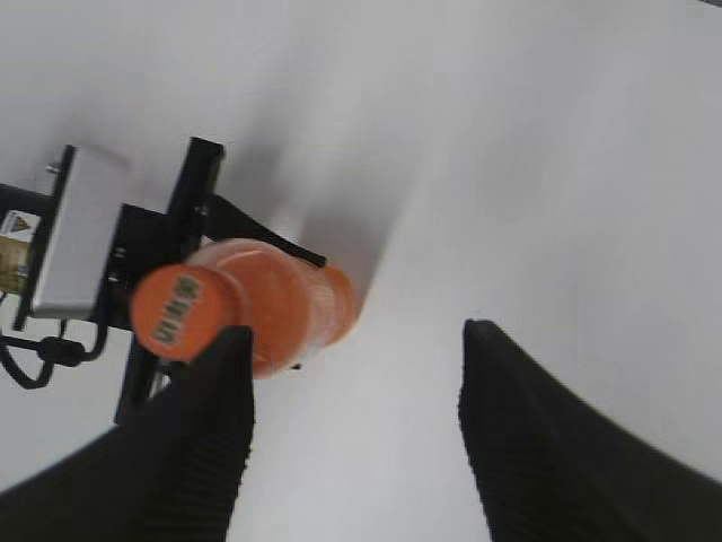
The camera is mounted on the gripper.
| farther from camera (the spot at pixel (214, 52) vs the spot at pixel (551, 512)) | The spot at pixel (214, 52). |
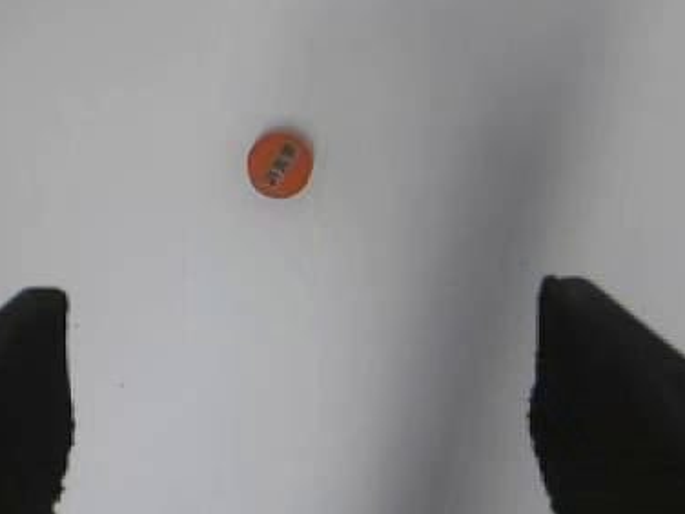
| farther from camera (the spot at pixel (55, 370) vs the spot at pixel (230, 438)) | The spot at pixel (230, 438). |
